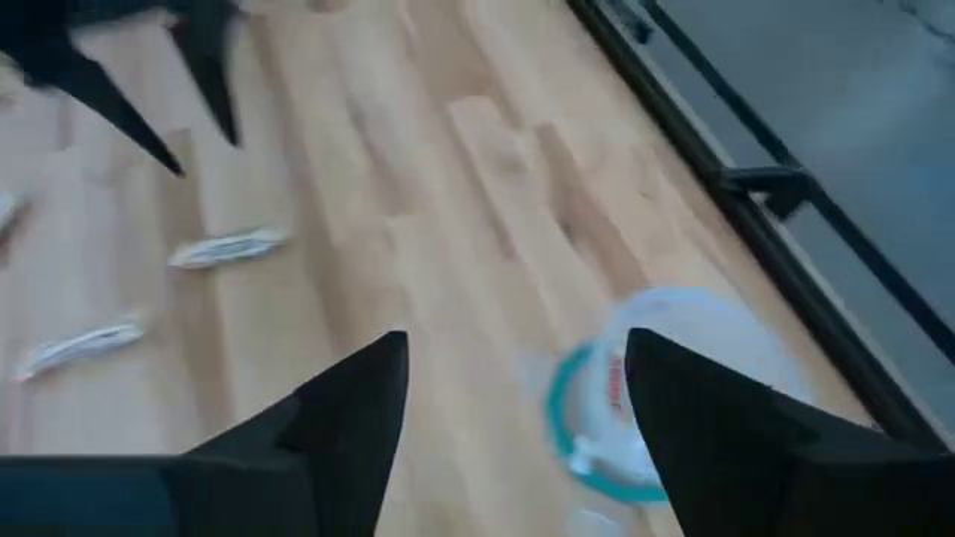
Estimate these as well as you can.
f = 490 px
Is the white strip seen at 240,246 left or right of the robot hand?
Easy: left.

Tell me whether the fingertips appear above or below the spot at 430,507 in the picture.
The fingertips appear above the spot at 430,507 in the picture.

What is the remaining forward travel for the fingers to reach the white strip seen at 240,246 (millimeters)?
Approximately 242 mm.

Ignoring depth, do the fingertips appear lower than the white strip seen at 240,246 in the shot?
Yes.

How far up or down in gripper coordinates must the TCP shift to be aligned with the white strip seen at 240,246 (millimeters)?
The gripper should go 53 mm down.

